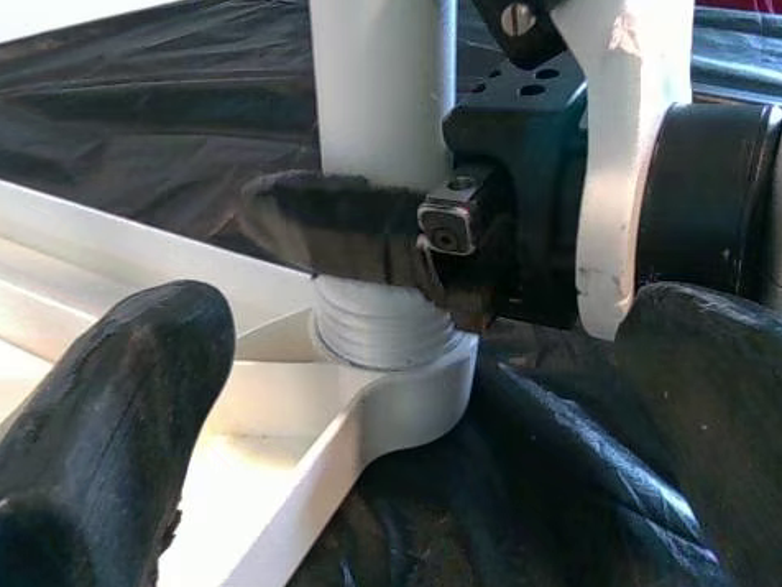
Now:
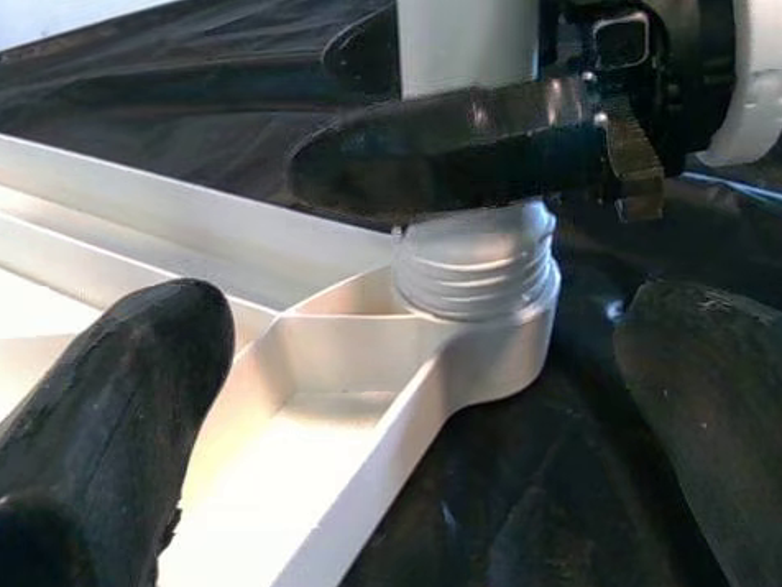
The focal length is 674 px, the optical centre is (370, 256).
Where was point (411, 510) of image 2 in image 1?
[314, 568]
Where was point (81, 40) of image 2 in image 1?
[16, 52]
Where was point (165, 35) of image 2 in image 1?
[104, 50]
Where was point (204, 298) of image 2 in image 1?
on the gripper
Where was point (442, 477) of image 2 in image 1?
[349, 532]
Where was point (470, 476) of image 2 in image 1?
[377, 530]
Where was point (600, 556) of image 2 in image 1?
out of view
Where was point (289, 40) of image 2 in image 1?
[231, 60]
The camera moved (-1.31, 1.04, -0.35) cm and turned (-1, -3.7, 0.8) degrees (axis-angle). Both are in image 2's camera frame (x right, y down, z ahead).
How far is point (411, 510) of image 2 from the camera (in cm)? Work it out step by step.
In image 1: (314, 568)
Lens distortion: small
Corrected for the turn = (314, 568) rotated by (1, 3.7, -0.8) degrees = (362, 553)
Disparity in x = 362 - 411 = -49 px
Pixels from centre = 362 - 370 = -8 px
Depth = (focal length · move right - pixels from centre · move ahead) / disparity = (674 · (-1.31) - (-8) · (-0.35)) / (-49) = (-882.94 - 2.8) / (-49) = -885.74 / (-49) = 18.1 cm
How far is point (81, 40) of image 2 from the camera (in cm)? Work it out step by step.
In image 1: (16, 52)
Lens distortion: small
Corrected for the turn = (16, 52) rotated by (1, 3.7, -0.8) degrees = (65, 50)
Disparity in x = 65 - 81 = -16 px
Pixels from centre = 65 - 370 = -305 px
Depth = (focal length · move right - pixels from centre · move ahead) / disparity = (674 · (-1.31) - (-305) · (-0.35)) / (-16) = (-882.94 - 106.75) / (-16) = -989.69 / (-16) = 61.9 cm
